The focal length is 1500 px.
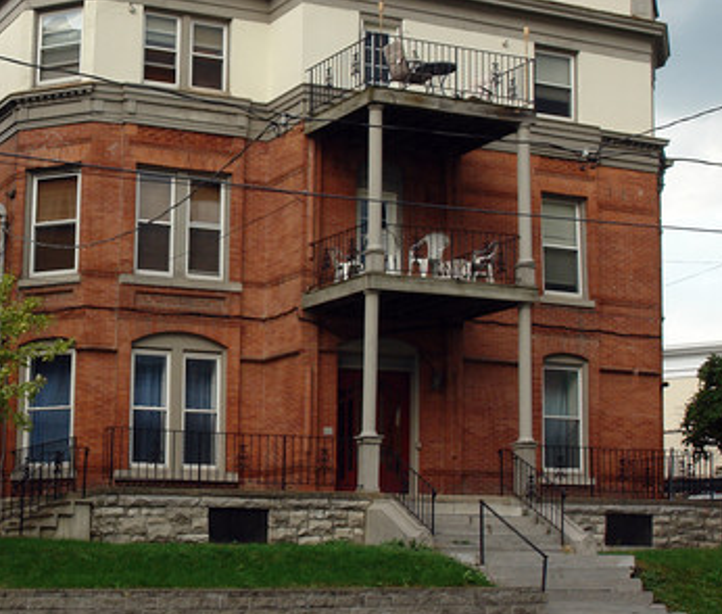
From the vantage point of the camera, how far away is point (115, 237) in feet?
86.6

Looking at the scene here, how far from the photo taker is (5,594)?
671 inches

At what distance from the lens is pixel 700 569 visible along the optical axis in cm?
2281

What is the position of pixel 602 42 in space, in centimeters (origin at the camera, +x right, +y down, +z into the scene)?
(481, -527, 3014)

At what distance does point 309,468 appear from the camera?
2598cm

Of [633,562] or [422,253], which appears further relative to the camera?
[422,253]

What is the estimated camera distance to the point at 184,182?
27079mm

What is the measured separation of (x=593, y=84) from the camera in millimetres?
29995

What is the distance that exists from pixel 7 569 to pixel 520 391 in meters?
10.8

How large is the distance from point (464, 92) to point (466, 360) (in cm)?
495

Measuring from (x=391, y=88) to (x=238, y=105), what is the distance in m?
3.54

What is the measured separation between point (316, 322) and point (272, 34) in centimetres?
572

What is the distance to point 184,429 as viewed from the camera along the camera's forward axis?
26281 millimetres

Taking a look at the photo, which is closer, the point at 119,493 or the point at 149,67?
the point at 119,493

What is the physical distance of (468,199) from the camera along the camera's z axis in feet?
92.5

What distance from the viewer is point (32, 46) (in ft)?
89.6

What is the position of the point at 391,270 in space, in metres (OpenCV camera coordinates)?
(0.54, -0.65, 26.77)

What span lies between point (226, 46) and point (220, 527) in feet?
30.2

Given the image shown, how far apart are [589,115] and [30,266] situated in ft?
37.1

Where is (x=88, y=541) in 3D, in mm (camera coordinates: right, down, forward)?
(-3863, 3330, 21157)

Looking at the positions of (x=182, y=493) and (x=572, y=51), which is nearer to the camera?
(x=182, y=493)
